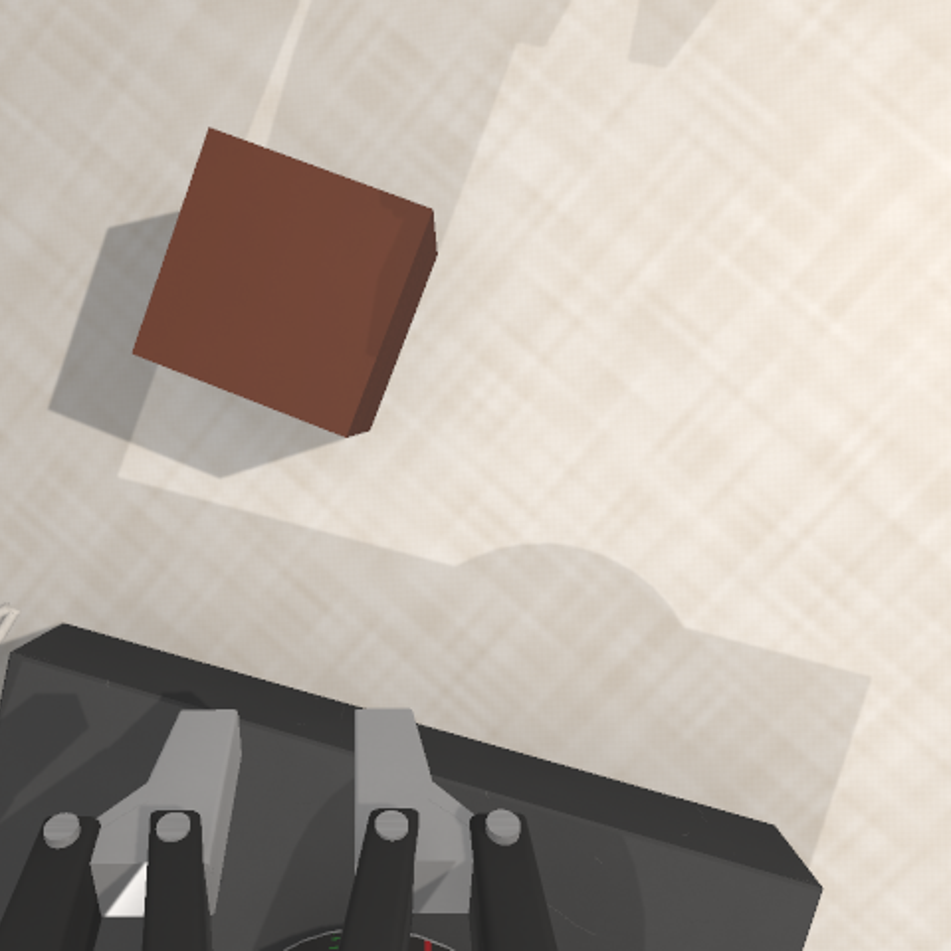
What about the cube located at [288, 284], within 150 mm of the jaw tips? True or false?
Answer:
true
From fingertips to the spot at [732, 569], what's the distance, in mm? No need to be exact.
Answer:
Measured at the fingertips, my distance to the spot at [732, 569] is 137 mm.
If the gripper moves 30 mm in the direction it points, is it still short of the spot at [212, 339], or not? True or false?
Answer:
true
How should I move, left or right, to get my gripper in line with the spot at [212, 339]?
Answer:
In the photo, the spot at [212, 339] is found to the left of the gripper.
